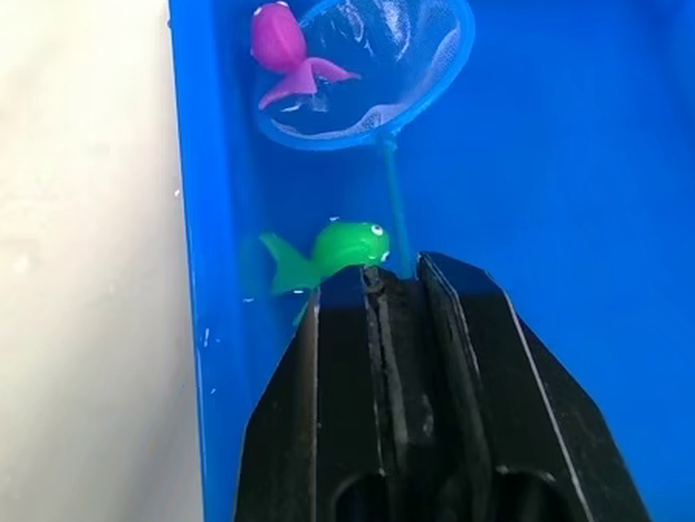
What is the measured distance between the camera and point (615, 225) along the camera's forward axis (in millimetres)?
194

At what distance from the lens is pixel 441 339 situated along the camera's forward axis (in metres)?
0.071

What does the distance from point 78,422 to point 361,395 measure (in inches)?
6.11

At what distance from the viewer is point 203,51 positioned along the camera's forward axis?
0.136 meters

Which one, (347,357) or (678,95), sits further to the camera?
(678,95)

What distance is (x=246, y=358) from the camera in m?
0.109

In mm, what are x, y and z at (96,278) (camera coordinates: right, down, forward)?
(-84, 6, 204)

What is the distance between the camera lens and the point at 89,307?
0.656ft

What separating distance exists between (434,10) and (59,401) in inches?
6.67

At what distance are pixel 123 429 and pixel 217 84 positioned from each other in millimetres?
113

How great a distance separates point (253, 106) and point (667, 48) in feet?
0.506

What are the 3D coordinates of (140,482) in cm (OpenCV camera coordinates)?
(-6.2, 6.6, 18.3)

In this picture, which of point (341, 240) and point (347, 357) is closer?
point (347, 357)

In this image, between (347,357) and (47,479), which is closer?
(347,357)

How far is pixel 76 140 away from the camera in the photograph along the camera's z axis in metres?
0.220

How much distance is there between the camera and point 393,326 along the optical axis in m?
0.073

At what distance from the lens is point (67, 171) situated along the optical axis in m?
0.216

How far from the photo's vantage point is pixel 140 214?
0.693 feet

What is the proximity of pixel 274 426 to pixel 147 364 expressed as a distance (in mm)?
146

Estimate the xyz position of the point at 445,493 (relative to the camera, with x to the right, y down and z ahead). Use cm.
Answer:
(1.0, 2.4, 6.3)

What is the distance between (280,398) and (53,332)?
0.159 metres
